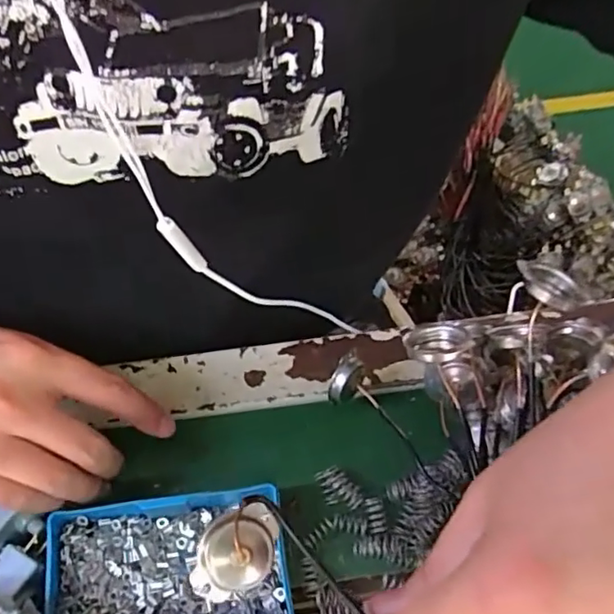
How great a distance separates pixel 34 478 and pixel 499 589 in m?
0.199

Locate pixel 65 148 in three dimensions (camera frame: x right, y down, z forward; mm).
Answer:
(-98, -61, 243)

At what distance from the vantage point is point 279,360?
337 millimetres

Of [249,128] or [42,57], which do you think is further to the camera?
[249,128]

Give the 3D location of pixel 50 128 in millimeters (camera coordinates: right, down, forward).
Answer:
(-100, -66, 234)

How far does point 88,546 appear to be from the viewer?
26.6 centimetres

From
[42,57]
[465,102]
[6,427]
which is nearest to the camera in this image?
[42,57]

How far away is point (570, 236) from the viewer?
759mm

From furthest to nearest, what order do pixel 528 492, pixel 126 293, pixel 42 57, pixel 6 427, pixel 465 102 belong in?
pixel 126 293 → pixel 465 102 → pixel 6 427 → pixel 42 57 → pixel 528 492

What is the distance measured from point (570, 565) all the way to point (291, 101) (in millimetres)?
188

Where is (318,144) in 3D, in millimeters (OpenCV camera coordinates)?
(4, -66, 263)

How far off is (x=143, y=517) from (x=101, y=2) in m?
0.220

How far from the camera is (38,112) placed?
0.228 metres

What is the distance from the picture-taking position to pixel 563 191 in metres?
0.760

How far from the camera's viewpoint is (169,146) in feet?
0.798

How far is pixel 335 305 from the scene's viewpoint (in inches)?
13.59

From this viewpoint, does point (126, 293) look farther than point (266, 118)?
Yes

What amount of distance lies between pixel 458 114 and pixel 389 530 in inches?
7.81

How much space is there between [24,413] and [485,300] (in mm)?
655

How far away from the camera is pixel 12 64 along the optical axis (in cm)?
21.0

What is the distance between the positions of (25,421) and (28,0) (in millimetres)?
153

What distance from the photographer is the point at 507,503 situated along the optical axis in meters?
0.156

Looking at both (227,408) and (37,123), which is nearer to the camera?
(37,123)
